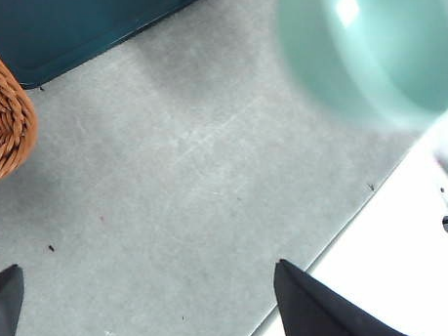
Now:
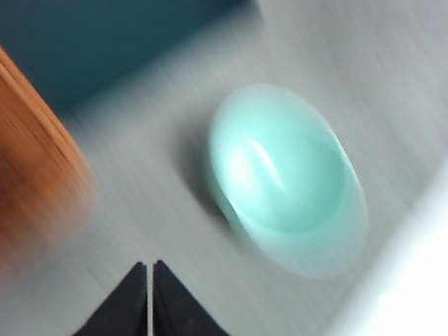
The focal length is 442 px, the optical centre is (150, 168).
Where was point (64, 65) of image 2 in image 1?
[13, 1]
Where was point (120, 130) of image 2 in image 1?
[75, 79]
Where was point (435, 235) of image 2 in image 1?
[387, 201]
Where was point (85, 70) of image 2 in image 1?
[37, 8]
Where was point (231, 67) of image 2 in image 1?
[198, 18]
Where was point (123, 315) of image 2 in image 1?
on the gripper
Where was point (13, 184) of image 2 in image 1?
out of view
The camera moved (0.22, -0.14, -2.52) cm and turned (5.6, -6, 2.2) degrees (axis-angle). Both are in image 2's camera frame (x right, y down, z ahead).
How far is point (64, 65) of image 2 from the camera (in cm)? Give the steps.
Same point in image 1: (13, 1)
Lens distortion: small
Without the rotation = (13, 1) rotated by (-5.6, 6, -2.2) degrees = (61, 57)
Shift in y = 57 − 65 = -8 px, too small to triangulate
Depth by eye ≈ 39.3 cm
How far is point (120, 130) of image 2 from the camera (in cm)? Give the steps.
Same point in image 1: (75, 79)
Lens distortion: small
Without the rotation = (75, 79) rotated by (-5.6, 6, -2.2) degrees = (120, 126)
Shift in y = 126 − 130 = -4 px, too small to triangulate
Depth by eye ≈ 39.0 cm
